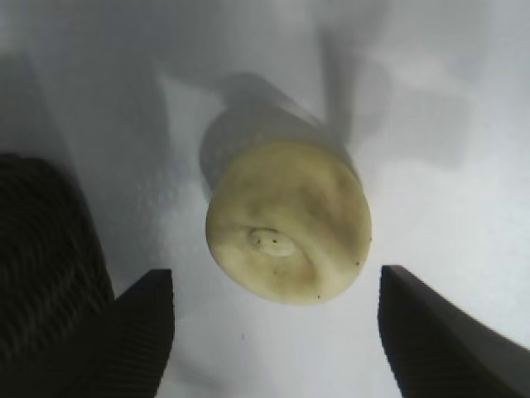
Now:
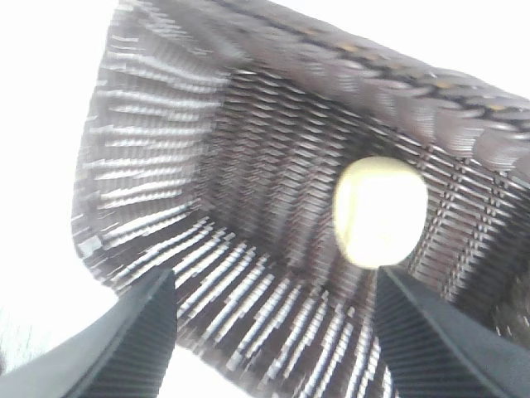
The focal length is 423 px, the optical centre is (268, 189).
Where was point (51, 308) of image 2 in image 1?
out of view
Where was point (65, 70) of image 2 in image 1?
out of view
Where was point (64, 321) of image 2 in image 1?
out of view
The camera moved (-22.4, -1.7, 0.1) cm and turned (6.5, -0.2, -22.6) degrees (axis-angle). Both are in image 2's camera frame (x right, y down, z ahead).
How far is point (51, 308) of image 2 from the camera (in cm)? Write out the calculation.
Same point in image 1: out of view, so can't triangulate
Depth by eye: about 32.5 cm
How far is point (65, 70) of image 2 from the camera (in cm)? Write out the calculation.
Same point in image 1: out of view, so can't triangulate
Depth by eye: about 28.0 cm
